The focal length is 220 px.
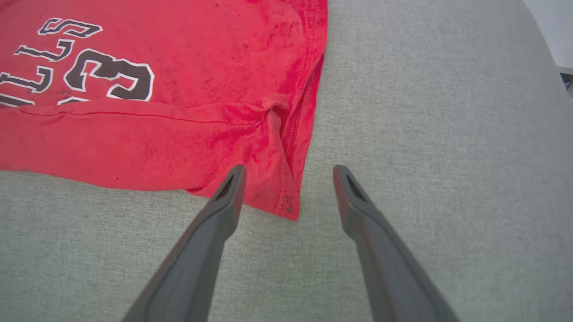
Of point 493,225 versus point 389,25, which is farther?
point 389,25

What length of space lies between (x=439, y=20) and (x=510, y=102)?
112mm

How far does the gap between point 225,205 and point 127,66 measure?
0.191 meters

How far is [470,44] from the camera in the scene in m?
0.221

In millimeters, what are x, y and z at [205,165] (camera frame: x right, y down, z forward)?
(-60, 4, 164)

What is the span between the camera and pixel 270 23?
205 millimetres

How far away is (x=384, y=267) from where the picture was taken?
6.2cm

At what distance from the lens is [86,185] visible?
0.540 feet

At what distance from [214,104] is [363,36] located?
6.30 inches

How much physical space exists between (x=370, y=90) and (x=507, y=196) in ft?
0.475

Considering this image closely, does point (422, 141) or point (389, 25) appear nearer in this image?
point (422, 141)

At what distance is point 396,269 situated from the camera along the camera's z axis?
6.1cm

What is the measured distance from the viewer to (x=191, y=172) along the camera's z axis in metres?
0.163

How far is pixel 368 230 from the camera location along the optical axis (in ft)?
0.239

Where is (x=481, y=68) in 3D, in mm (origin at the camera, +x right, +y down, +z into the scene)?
(197, -92, 212)

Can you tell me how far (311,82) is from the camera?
190mm

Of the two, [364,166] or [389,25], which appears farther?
[389,25]

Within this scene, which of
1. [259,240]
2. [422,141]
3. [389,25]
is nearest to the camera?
[259,240]

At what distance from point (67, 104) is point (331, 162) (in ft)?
0.740

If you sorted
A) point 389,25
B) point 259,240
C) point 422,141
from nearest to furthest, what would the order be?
point 259,240 → point 422,141 → point 389,25

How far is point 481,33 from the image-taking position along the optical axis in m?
0.230

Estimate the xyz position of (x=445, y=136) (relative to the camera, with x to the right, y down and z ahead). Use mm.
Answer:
(138, -20, 186)

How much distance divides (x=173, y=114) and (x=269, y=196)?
10.0 cm
